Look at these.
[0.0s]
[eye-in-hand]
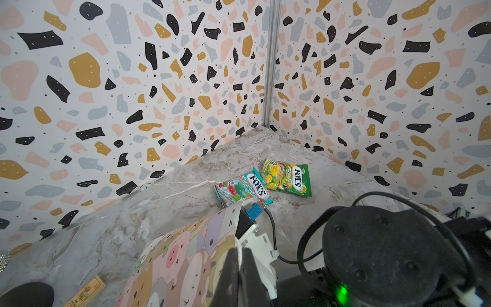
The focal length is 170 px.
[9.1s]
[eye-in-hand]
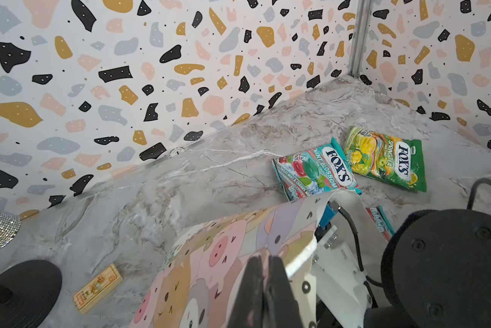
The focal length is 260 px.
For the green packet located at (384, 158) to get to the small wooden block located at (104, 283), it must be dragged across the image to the left.
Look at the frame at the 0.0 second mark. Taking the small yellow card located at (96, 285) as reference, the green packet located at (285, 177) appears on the right side in the photo.
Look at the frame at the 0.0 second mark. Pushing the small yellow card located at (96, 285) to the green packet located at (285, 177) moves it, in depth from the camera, farther
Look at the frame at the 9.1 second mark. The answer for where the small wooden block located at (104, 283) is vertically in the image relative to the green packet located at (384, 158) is down.
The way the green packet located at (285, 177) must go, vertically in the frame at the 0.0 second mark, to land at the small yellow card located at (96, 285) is down.
